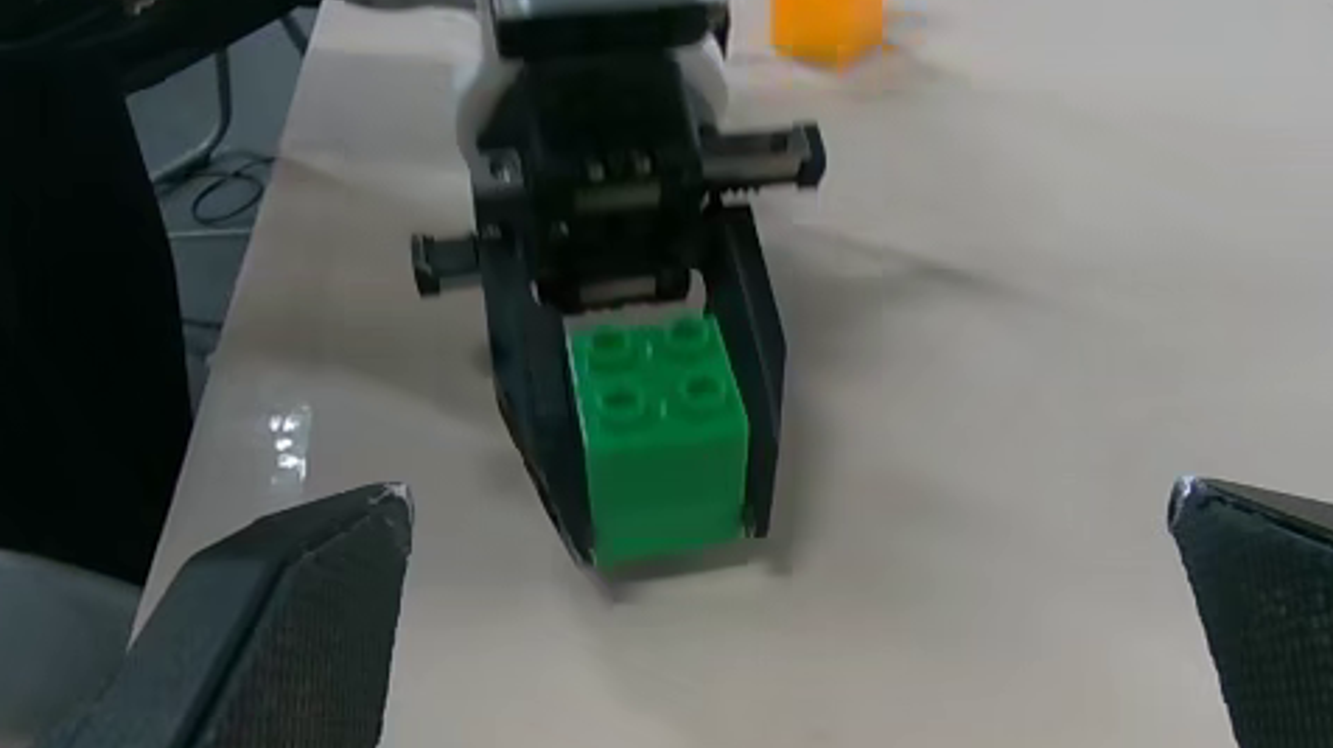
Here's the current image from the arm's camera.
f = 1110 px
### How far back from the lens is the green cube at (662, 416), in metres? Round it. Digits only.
0.20

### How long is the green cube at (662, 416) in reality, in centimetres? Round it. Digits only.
5

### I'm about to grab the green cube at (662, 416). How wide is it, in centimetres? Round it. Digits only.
3

